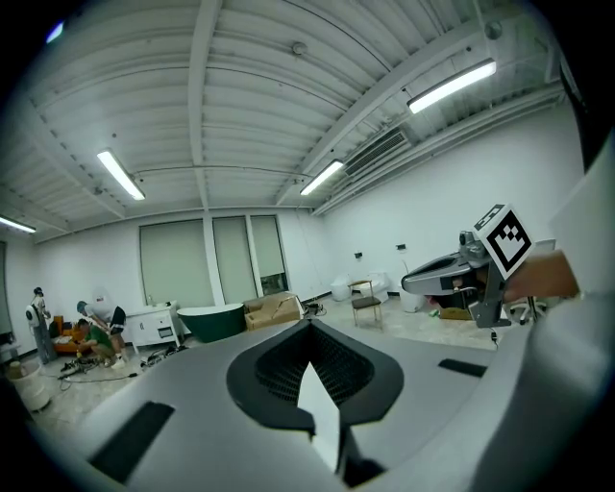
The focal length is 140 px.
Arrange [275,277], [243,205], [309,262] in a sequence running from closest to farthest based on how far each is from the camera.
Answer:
[243,205] → [275,277] → [309,262]

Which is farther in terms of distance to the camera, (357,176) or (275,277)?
(275,277)

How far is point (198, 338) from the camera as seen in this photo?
6.933 ft

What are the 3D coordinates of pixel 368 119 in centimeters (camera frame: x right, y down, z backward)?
(85.2, -178.9, -157.1)

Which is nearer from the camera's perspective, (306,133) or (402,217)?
(306,133)

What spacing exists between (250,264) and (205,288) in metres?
1.217

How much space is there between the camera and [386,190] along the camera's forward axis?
283.8 centimetres

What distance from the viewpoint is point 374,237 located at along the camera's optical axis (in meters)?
3.282

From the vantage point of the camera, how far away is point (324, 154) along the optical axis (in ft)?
6.674

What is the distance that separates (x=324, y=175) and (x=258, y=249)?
7.858 ft

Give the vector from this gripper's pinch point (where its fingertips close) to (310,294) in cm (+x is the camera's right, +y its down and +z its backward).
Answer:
(7.8, 135.2, -400.3)

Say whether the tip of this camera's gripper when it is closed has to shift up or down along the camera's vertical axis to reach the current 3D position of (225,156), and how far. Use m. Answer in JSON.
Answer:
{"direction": "up", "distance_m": 1.441}

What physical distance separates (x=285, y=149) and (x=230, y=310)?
301.6 centimetres

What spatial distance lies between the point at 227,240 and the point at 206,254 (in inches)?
23.66

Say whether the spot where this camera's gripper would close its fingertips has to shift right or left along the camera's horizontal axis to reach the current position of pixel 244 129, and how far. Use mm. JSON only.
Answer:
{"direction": "left", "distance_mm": 820}

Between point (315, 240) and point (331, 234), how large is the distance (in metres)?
0.528

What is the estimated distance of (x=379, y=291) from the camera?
9.451 feet

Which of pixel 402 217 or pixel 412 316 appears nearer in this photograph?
pixel 412 316

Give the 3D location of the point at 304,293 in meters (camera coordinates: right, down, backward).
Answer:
(-0.108, 1.344, -4.019)

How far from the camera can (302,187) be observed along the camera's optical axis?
11.088 feet

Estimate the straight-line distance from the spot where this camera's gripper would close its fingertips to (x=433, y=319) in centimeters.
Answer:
258.5

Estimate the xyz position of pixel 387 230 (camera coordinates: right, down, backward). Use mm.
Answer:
(1766, -362, -2974)

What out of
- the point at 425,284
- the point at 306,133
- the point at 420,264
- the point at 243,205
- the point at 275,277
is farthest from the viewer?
the point at 275,277

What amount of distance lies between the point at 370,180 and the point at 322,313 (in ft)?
9.975

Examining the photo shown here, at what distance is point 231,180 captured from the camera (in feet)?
8.194

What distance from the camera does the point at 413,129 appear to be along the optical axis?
5.588ft

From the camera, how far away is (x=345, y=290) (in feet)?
11.682
